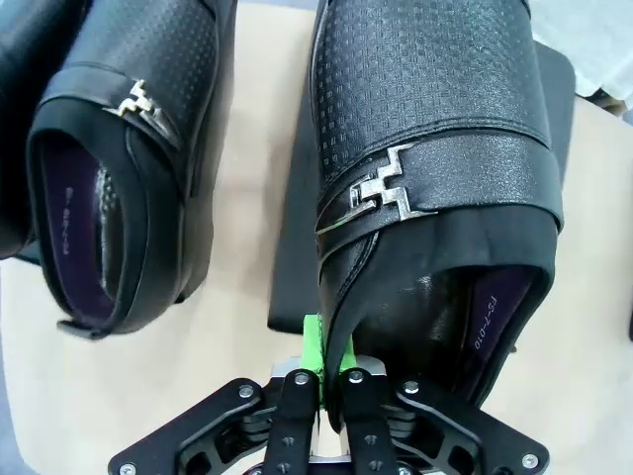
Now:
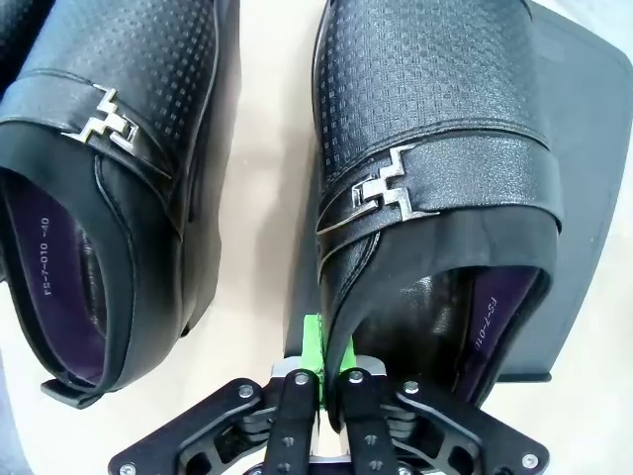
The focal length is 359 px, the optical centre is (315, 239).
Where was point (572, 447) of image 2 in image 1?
[550, 433]
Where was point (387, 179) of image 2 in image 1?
moved
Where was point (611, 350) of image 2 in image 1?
[581, 336]
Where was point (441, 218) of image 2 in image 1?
moved
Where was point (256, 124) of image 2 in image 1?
[245, 128]
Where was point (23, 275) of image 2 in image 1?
[48, 232]
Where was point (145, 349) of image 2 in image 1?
[150, 296]
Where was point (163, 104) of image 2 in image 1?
[177, 95]
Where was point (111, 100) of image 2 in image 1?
[141, 87]
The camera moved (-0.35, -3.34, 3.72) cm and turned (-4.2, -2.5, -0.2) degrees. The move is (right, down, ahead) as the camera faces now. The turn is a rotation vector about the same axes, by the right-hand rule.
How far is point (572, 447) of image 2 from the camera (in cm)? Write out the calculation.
Same point in image 1: (550, 433)
Lens distortion: too large to triangulate
Depth ≈ 30.1 cm
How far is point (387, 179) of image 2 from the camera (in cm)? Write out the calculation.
Same point in image 1: it moved, so can't triangulate
Depth ≈ 9.6 cm
